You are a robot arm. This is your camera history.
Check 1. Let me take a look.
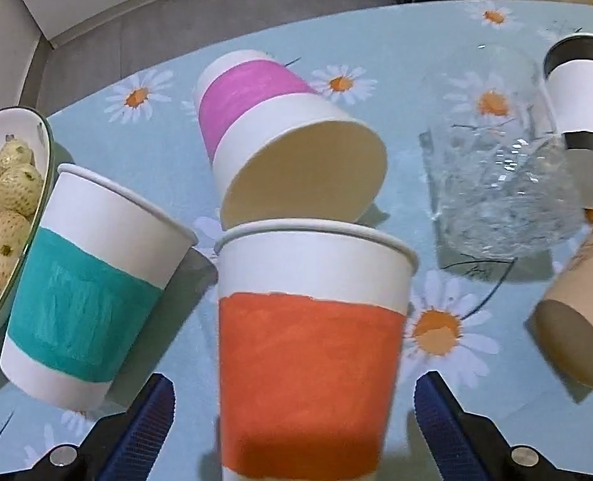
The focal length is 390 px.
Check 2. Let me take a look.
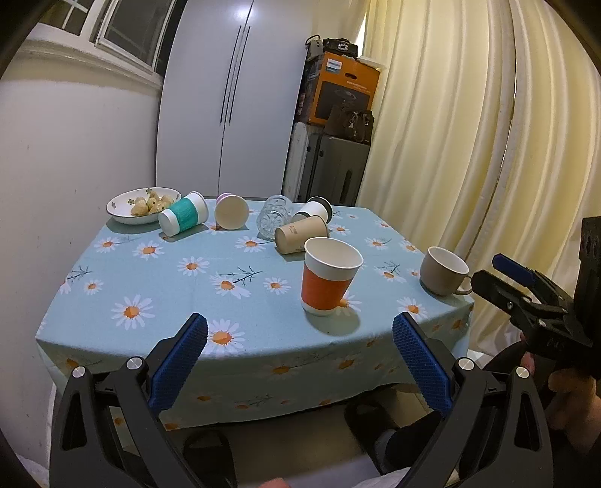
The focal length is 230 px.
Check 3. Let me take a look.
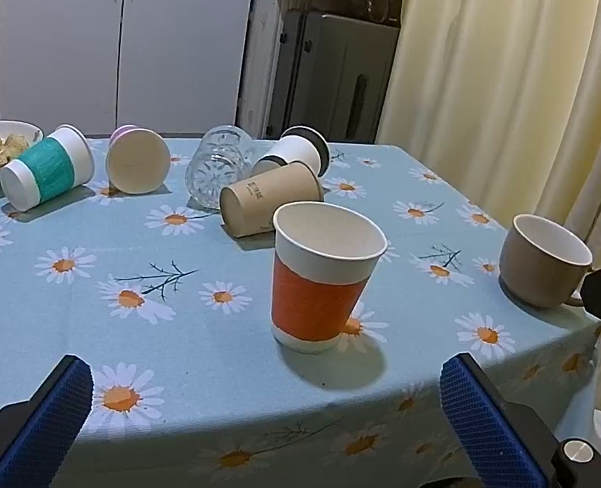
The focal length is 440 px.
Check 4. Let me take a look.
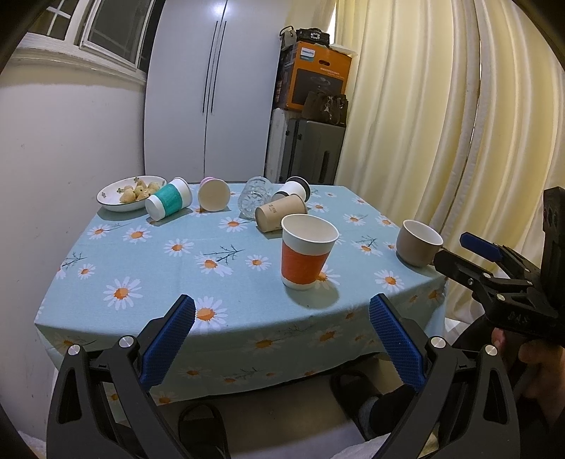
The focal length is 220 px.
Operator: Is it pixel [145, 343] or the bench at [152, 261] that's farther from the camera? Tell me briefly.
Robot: It's the bench at [152, 261].
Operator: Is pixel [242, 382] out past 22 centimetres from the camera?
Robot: Yep.
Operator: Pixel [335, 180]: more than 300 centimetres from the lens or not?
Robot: Nope.
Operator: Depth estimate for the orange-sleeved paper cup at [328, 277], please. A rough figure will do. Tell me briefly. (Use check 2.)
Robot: It's roughly 28 centimetres from the lens.
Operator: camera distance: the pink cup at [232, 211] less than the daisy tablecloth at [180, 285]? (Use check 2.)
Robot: Nope.
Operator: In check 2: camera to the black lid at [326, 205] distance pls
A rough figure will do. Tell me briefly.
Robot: The camera is 55 centimetres from the black lid at [326, 205].
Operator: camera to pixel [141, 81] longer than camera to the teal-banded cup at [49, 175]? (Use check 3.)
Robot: Yep.
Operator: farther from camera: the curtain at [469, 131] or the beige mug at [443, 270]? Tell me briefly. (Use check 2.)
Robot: The curtain, by depth.
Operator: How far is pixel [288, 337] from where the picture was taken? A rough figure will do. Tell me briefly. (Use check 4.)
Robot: It's 28 centimetres away.
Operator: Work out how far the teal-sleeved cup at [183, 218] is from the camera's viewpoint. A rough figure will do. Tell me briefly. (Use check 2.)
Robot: 41 centimetres.
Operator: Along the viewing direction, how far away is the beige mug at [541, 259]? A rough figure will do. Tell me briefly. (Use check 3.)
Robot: It's roughly 38 centimetres from the lens.
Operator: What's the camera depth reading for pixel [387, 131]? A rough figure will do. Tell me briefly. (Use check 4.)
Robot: Pixel [387, 131] sits about 107 centimetres away.
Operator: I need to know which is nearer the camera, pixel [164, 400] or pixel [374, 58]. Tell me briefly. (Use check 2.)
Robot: Pretty sure it's pixel [164, 400].
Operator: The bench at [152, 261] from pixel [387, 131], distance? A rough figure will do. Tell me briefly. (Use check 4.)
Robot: About 129 centimetres, straight-line.
